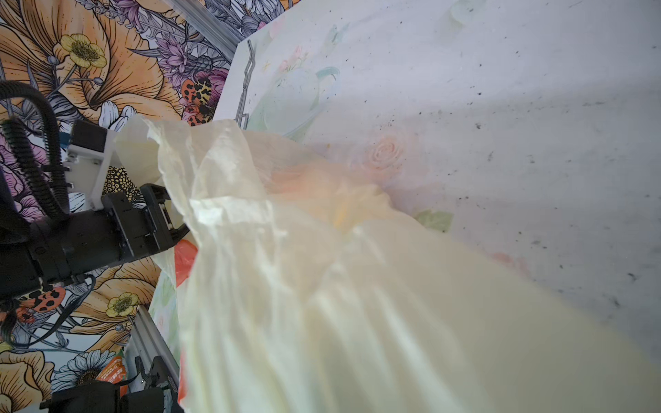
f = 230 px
Prompt: In this picture, how far from the camera is point <168, 308>?
Response: 50.4 cm

Prompt: Could you estimate how far point <572, 165> is from the camera?
Response: 16.0 cm

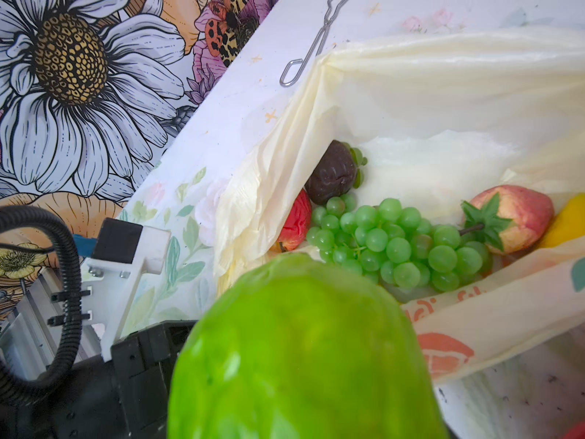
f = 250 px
Prompt: In this picture, how far from the camera is point <384, 255>?
Response: 19.1 cm

Prompt: Could you estimate how far point <544, 276> is from the camera?
Response: 13.0 cm

